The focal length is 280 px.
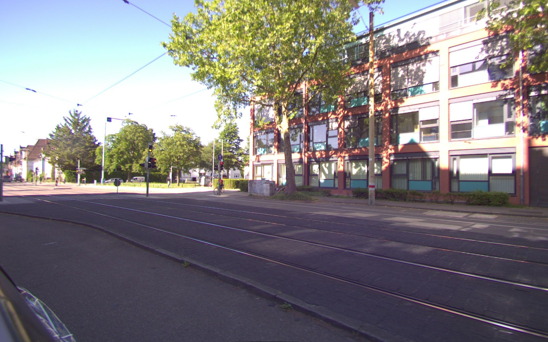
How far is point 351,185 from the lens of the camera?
2286 centimetres

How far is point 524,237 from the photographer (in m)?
7.38

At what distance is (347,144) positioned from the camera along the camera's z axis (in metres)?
24.0

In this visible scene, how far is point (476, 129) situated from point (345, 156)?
8.73 m

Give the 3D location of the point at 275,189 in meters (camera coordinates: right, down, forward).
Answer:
(0.48, 1.55, 22.62)

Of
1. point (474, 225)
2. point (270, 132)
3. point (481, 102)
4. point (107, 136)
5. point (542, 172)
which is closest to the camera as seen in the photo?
point (474, 225)

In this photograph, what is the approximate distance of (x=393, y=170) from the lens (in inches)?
810

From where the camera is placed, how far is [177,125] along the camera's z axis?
1642 inches

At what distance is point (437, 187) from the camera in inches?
740

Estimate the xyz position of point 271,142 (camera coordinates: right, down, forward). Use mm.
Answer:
(156, -3306, 35286)

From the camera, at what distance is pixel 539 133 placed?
1511 centimetres

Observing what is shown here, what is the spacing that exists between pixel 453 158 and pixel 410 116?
19.6ft

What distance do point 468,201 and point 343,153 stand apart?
9.44m

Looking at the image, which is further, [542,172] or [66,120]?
[66,120]

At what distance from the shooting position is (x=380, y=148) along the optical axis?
825 inches

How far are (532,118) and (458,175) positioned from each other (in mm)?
4506

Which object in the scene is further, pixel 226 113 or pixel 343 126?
pixel 226 113

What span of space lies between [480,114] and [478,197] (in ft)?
20.4

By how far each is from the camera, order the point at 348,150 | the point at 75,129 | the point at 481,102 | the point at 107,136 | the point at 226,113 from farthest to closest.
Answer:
the point at 75,129, the point at 107,136, the point at 226,113, the point at 348,150, the point at 481,102

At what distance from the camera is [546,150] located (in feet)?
48.7

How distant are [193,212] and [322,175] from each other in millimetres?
15503

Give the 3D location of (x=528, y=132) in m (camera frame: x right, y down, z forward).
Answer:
(13.88, -1.95, 15.27)

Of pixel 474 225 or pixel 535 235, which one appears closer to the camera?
pixel 535 235
